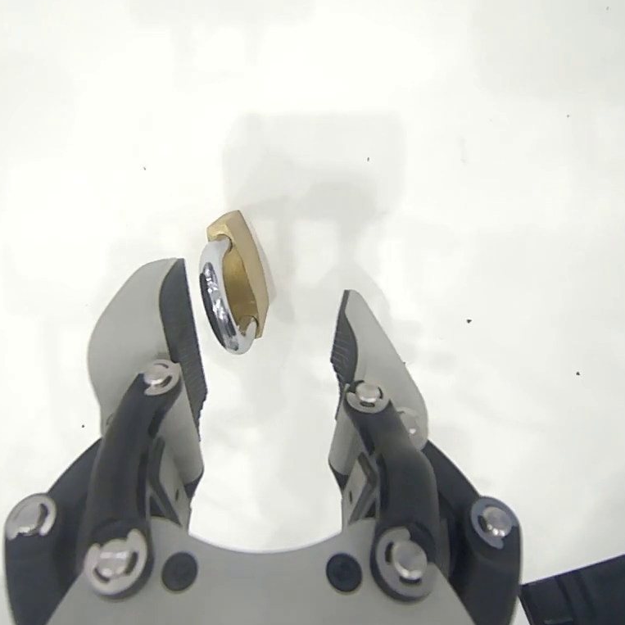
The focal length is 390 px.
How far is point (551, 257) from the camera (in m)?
0.16
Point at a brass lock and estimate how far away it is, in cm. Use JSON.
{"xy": [242, 262], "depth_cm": 13.9}
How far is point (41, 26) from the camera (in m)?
0.15
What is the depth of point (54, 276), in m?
0.18
